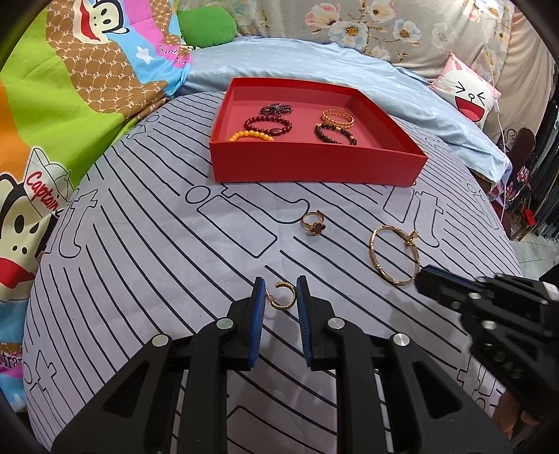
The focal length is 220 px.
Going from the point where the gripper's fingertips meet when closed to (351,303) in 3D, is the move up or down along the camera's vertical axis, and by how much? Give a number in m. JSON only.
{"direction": "down", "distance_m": 0.024}

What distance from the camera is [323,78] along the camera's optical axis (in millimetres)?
406

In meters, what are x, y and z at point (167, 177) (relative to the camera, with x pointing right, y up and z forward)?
(-0.125, 0.055, 0.212)

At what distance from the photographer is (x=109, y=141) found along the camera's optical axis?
245 millimetres

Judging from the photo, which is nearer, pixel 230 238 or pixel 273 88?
pixel 230 238

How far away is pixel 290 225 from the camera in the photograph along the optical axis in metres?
0.189

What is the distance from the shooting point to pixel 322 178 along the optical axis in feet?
0.719

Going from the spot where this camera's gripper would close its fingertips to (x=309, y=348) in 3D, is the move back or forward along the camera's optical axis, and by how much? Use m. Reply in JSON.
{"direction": "back", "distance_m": 0.062}

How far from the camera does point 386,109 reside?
16.79 inches

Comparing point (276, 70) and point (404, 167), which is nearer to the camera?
point (404, 167)

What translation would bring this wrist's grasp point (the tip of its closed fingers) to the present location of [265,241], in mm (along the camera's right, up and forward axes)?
(-11, 23, 46)

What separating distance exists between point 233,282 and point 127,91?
43.7cm

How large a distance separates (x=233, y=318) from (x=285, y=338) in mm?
66

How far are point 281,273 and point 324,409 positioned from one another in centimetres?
10.8

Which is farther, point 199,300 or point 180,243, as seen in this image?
point 180,243

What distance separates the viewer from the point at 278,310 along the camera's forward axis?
0.145 m

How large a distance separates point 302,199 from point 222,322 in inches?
5.99

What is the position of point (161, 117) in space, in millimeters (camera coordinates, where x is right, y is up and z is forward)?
(-210, 194, 303)

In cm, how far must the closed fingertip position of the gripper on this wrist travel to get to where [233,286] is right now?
4.1

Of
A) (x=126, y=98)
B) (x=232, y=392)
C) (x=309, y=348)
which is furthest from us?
(x=126, y=98)

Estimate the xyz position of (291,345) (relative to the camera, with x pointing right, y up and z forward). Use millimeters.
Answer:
(8, -80, 130)

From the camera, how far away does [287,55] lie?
1.853ft

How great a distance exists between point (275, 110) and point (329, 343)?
337 millimetres

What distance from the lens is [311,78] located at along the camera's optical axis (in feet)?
1.329

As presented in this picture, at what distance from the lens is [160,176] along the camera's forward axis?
21.2cm

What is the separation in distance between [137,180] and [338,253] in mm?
230

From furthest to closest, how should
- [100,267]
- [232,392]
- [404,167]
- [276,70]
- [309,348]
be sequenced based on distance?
[276,70]
[404,167]
[100,267]
[232,392]
[309,348]
